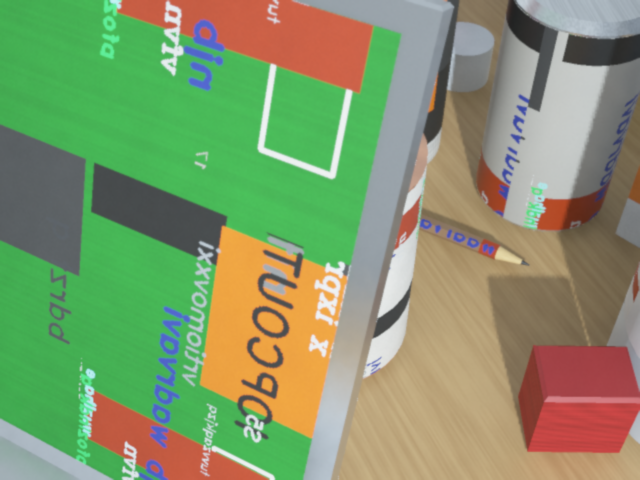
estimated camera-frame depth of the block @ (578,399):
34.4 centimeters.
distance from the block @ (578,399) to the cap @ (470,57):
24.0 centimeters.
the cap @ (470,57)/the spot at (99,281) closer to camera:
The spot at (99,281).
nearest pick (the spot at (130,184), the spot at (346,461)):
The spot at (130,184).
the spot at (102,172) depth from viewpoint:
28.5 centimeters.
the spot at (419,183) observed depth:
33.0 centimeters.
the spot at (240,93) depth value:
25.2 centimeters.
